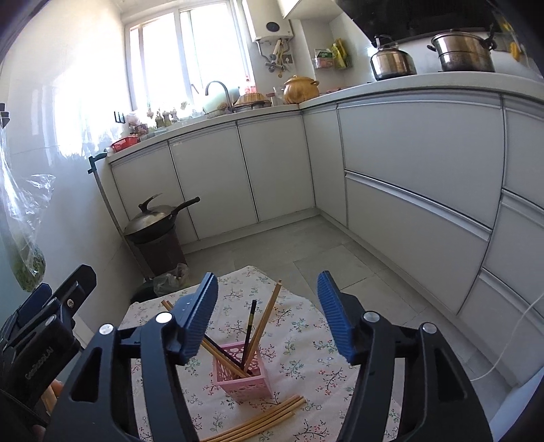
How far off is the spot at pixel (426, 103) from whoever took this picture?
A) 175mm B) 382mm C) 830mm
B
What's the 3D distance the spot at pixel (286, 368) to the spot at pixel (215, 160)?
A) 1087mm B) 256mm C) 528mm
A
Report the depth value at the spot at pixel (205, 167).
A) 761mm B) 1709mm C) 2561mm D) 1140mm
D
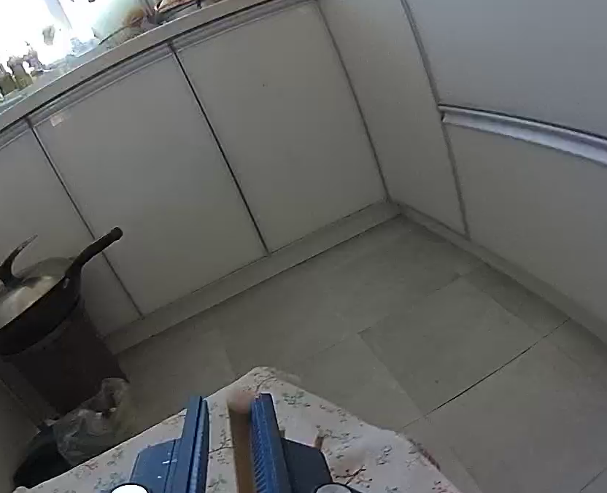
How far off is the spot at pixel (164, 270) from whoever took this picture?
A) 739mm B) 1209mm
B
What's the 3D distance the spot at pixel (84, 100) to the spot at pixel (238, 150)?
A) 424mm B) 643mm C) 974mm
A
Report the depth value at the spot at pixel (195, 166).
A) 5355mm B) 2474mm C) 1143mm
C
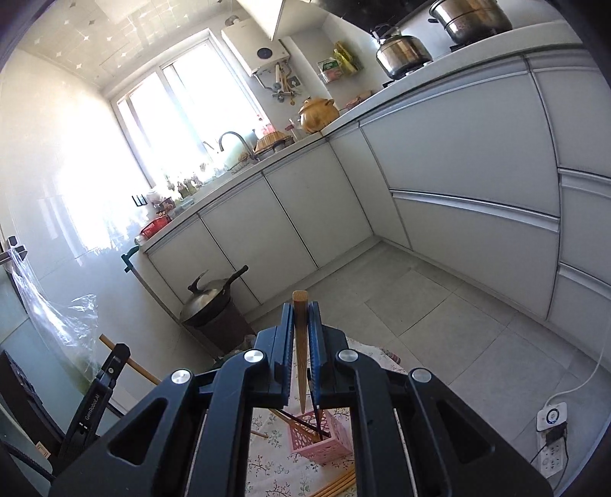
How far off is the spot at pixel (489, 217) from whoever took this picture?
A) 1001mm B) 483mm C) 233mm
B
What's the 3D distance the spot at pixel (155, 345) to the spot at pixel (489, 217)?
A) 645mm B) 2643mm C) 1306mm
C
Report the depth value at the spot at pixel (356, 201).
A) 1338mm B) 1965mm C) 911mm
A
